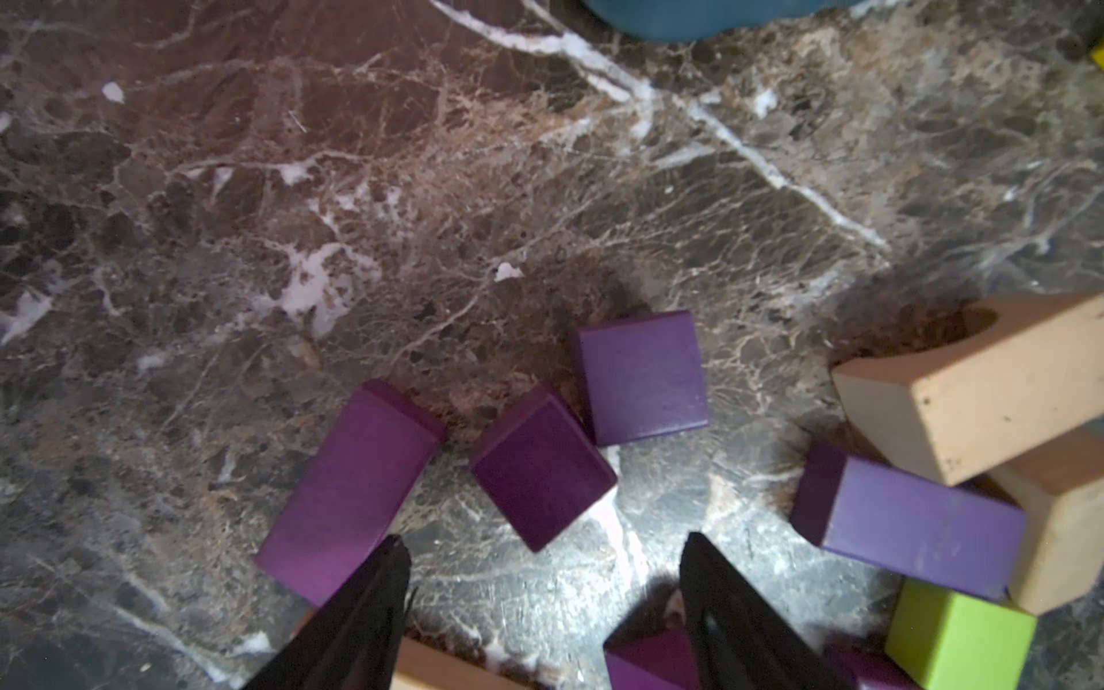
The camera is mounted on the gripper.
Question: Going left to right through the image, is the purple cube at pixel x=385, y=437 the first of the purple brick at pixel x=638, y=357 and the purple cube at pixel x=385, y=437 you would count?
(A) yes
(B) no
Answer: A

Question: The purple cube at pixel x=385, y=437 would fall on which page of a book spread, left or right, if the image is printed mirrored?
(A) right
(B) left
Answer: A

